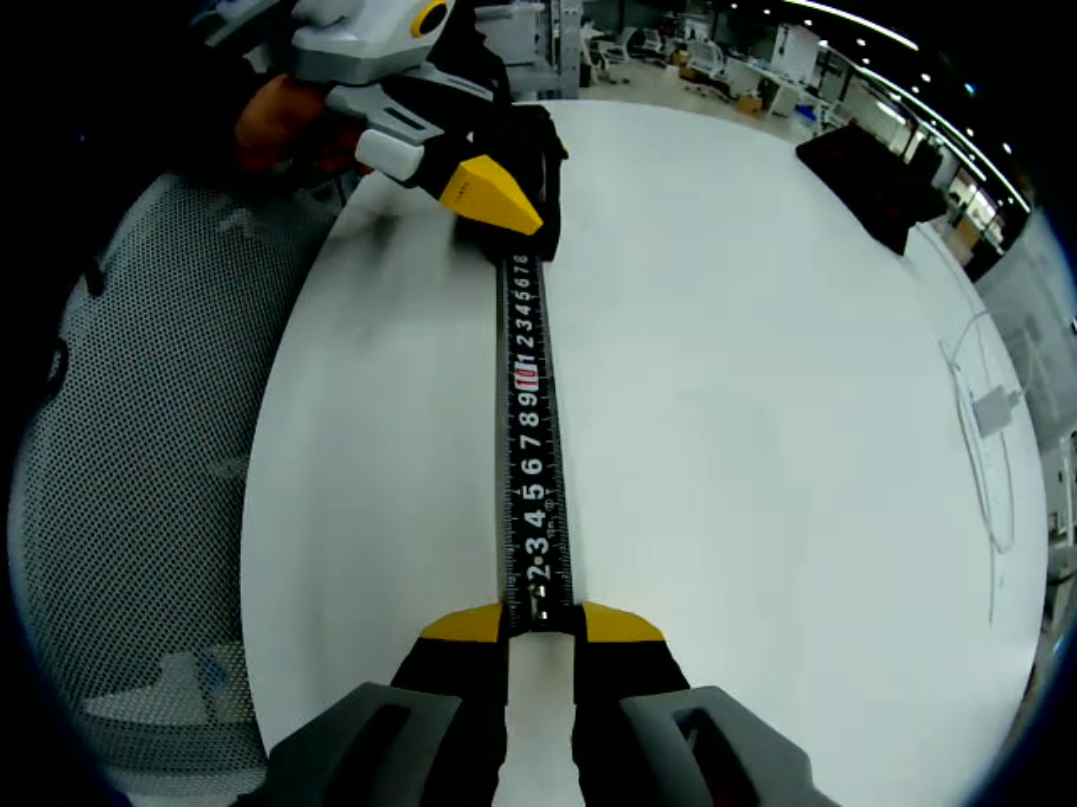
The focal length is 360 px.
breadth of the tape measure: 2 centimetres
estimated depth of the tape measure: 11 centimetres
